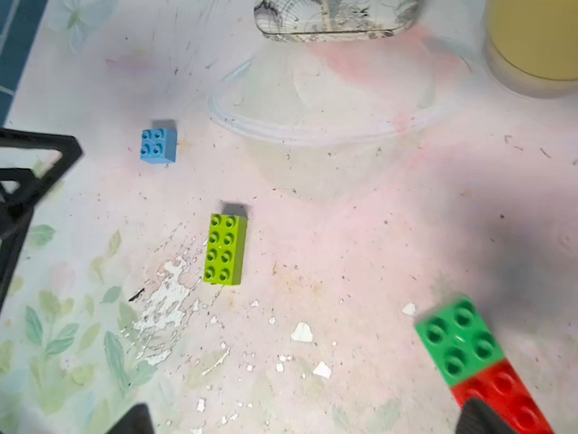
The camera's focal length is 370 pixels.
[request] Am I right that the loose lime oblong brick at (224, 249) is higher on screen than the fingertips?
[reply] yes
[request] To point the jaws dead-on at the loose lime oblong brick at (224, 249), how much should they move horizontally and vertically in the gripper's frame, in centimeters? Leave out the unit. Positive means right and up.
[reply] (-7.5, -11.2)
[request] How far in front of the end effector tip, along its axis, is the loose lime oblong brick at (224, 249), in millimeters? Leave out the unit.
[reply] 244
